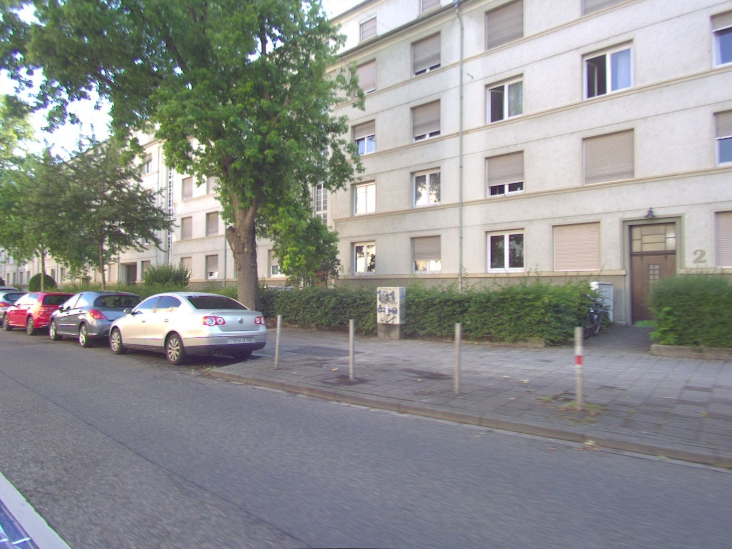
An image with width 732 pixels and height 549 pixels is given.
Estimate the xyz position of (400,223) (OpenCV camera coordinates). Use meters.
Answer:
(1.64, -2.32, 21.69)

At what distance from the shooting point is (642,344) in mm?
10396

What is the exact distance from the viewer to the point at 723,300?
8.54 m

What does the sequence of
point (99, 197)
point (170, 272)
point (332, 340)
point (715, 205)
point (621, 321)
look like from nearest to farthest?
point (332, 340)
point (715, 205)
point (621, 321)
point (99, 197)
point (170, 272)

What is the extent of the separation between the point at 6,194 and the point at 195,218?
12379 millimetres

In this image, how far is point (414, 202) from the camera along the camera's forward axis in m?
21.5

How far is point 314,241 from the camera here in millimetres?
16250

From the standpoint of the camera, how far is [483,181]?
62.7ft

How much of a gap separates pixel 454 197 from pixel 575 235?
16.9ft

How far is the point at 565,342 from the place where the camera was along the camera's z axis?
10965mm

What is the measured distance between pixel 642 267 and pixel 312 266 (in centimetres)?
1154

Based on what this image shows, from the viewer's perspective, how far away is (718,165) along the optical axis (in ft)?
46.9

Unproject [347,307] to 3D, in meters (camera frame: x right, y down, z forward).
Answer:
(-0.57, 0.97, 13.89)

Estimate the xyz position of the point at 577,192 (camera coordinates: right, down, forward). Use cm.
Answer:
(762, -288, 1682)

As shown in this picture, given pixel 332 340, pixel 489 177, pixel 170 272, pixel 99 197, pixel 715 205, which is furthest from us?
pixel 170 272

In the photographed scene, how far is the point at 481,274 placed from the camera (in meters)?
19.0

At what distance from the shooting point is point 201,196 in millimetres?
32967

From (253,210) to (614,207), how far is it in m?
12.3

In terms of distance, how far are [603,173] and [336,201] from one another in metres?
12.7

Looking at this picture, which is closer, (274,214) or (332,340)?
(332,340)

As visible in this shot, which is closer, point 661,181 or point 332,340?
point 332,340

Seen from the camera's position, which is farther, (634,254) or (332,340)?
(634,254)

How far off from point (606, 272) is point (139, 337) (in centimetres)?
1470
